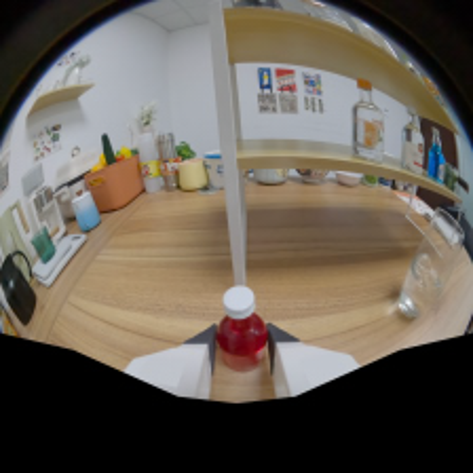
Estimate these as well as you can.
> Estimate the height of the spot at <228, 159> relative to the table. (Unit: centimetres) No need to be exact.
16 cm
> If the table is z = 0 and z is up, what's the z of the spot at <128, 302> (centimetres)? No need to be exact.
0 cm
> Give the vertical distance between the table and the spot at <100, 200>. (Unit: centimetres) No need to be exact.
5 cm
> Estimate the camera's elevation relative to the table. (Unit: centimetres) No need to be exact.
18 cm
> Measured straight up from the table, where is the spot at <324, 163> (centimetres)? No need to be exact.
15 cm
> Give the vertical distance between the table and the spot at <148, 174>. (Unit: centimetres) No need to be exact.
7 cm
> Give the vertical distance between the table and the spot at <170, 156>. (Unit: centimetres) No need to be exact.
12 cm
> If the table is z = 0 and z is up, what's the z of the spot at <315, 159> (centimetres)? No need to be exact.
16 cm
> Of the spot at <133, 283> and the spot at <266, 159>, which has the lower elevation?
the spot at <133, 283>
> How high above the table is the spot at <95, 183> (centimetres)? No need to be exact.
11 cm
